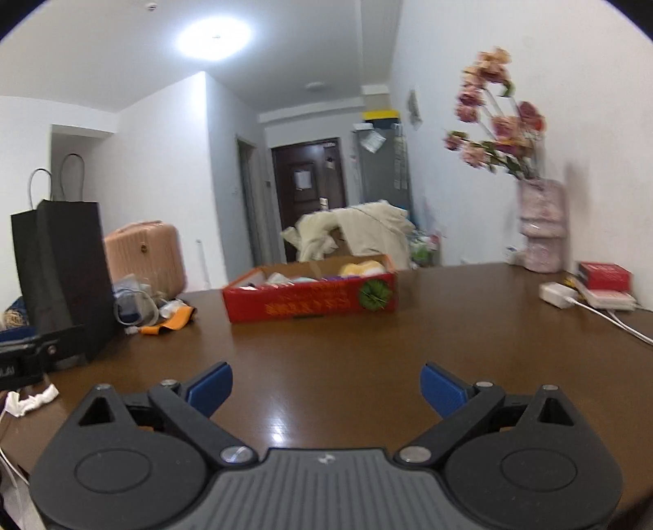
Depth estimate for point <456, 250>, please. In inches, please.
It's 67.6 inches away.

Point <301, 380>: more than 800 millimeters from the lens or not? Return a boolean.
False

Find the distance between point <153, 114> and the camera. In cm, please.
The camera is 256.6 centimeters from point <153, 114>.

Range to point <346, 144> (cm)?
Its depth is about 451.9 centimeters.

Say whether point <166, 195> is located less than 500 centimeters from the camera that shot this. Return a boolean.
True

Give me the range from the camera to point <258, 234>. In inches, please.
Estimated at 167.9 inches.

